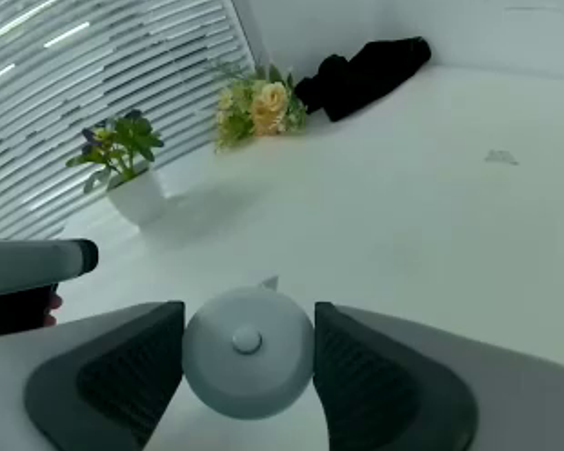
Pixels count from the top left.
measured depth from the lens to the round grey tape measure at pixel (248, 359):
109 millimeters
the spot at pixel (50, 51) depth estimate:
341 millimeters
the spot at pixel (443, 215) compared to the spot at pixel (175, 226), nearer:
The spot at pixel (443, 215)
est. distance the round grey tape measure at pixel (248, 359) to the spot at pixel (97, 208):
505 millimeters
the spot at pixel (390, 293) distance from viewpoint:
186 millimeters
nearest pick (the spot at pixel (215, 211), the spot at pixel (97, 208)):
The spot at pixel (215, 211)
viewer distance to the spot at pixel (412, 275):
190 millimeters
